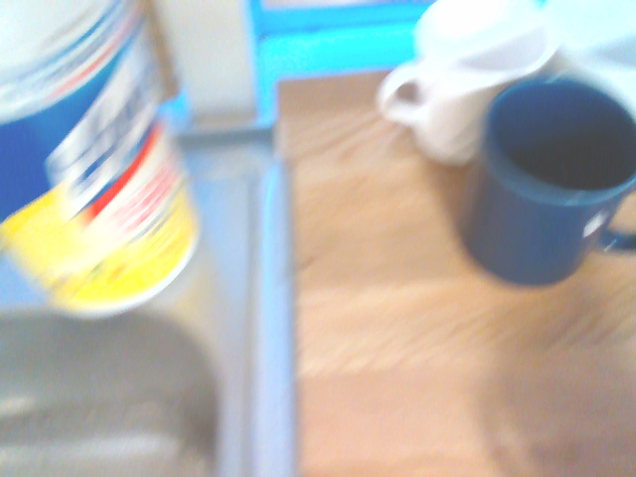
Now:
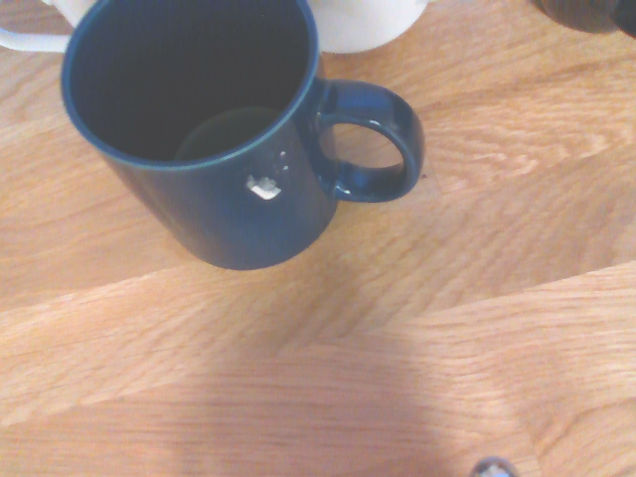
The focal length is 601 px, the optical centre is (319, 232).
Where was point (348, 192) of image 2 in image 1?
[607, 246]
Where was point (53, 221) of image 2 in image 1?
[373, 236]
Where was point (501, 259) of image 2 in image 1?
out of view
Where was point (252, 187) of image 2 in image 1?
[587, 224]
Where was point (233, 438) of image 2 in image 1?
[519, 401]
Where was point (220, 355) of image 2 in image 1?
[504, 344]
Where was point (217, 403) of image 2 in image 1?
[505, 376]
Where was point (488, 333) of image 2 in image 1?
out of view
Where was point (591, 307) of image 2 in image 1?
out of view
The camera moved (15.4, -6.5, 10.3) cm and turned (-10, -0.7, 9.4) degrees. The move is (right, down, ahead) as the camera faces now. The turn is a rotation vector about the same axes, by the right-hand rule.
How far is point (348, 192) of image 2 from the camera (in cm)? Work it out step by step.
Match in image 1: (607, 246)
Lens distortion: small
With the camera's turn undone = (607, 246) rotated by (10, 0.7, -9.4) degrees = (611, 91)
Disparity in x = 611 - 348 = 263 px
Pixels from centre = 611 - 319 = 292 px
Depth = (focal length · move right - pixels from centre · move ahead) / disparity = (601 · 15.4 - 292 · 10.3) / 263 = (9255.4 - 3007.6) / 263 = 6247.8 / 263 = 23.8 cm
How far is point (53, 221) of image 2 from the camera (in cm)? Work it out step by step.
Match in image 1: (373, 236)
Lens distortion: small
With the camera's turn undone = (373, 236) rotated by (10, 0.7, -9.4) degrees = (373, 121)
Disparity in x = 373 - 53 = 320 px
Pixels from centre = 373 - 319 = 54 px
Depth = (focal length · move right - pixels from centre · move ahead) / disparity = (601 · 15.4 - 54 · 10.3) / 320 = (9255.4 - 556.2) / 320 = 8699.2 / 320 = 27.2 cm
